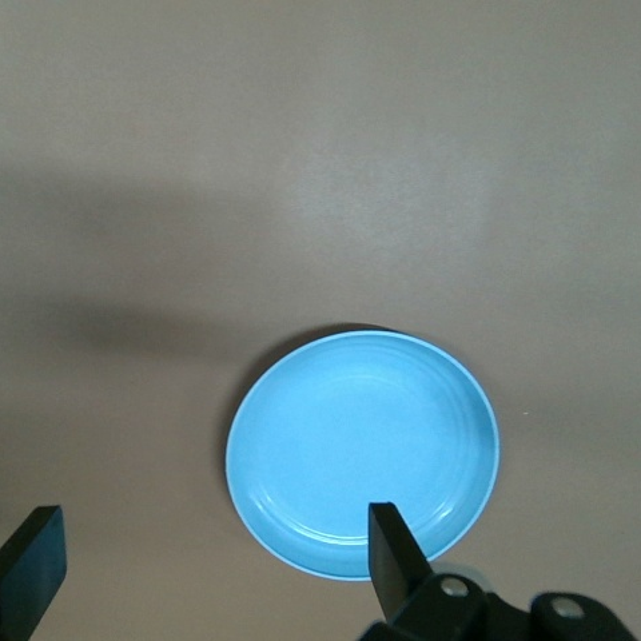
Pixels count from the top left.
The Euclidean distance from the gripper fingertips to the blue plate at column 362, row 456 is 25 cm.
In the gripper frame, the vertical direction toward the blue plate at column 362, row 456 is down.
